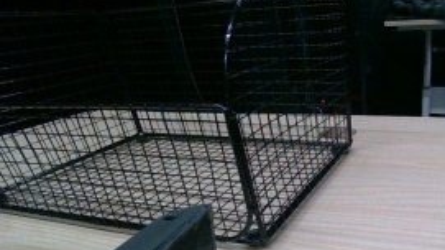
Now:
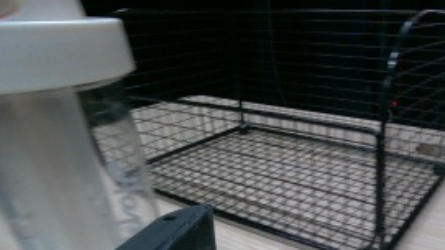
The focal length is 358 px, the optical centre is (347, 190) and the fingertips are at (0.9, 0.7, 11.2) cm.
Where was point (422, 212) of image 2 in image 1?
[315, 191]
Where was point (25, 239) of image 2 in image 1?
out of view
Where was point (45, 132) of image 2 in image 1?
out of view
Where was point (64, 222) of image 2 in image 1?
out of view
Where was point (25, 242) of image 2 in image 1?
out of view
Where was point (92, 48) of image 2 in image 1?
out of view
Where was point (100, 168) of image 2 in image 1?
out of view
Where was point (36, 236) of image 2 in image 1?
out of view
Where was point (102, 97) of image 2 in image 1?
out of view
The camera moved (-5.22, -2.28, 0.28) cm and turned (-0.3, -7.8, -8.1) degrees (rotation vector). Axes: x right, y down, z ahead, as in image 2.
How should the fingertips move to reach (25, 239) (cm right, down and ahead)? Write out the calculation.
In image 1: out of view, so can't triangulate
Estimated depth ≈ 13.7 cm
Right of the camera ≈ -12.5 cm
Down from the camera ≈ 1.9 cm
Offset = (right, down, depth) - fingertips = (-12.5, 1.9, 13.7) - (0.9, 0.7, 11.2) = (-13.4, 1.2, 2.5) cm
If I closed now, would that point be between the fingertips? no
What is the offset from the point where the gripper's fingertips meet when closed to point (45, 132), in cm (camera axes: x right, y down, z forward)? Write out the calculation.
In image 1: out of view, so can't triangulate
Estimated depth ≈ 12.4 cm
Right of the camera = (x - centre x) × depth / focal length = (45 - 347) × 12.4 / 358 = -10.5 cm
Down from the camera = (y - centre y) × depth / focal length = (132 - 190) × 12.4 / 358 = -2.0 cm
Offset = (right, down, depth) - fingertips = (-10.5, -2.0, 12.4) - (0.9, 0.7, 11.2) = (-11.4, -2.7, 1.2) cm
If I closed now, would that point be between the fingertips? no
